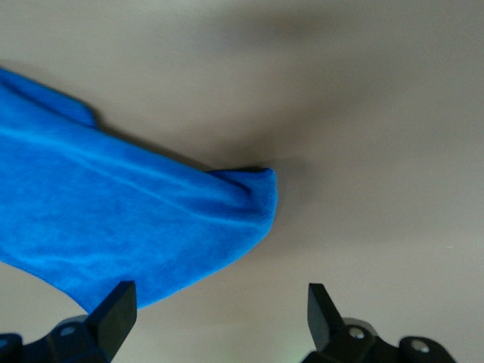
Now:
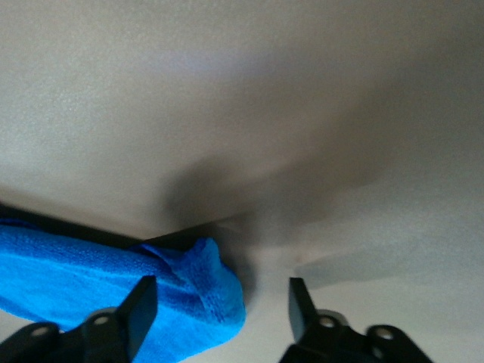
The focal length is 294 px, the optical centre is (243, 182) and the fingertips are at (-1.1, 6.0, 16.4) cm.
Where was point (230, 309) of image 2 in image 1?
[273, 208]
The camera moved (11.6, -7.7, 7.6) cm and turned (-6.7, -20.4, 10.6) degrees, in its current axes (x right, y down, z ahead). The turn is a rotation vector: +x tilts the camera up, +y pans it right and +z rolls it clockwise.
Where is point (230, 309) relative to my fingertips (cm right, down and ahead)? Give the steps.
Match in image 1: (273, 208)
Lens distortion: small
Without the rotation = (273, 208) rotated by (6.7, 20.4, -10.6) degrees = (389, 157)
Parallax in x = 389 - 230 = 159 px
Pixels from centre = 389 - 243 = 146 px
Depth = (focal length * move right - pixels from centre * move ahead) / parallax = (294 * 11.6 - 146 * 7.6) / 159 = (3410.4 - 1109.6) / 159 = 2300.8 / 159 = 14.5 cm
Right of the camera = (x - centre x) * depth / focal length = (230 - 243) * 14.5 / 294 = -0.6 cm
Down from the camera = (y - centre y) * depth / focal length = (309 - 182) * 14.5 / 294 = 6.3 cm
From the fingertips = (right, down, depth) - fingertips = (-0.6, 6.3, 14.5) - (-1.1, 6.0, 16.4) = (0.5, 0.3, -1.9) cm
Is that point where the fingertips would close? yes
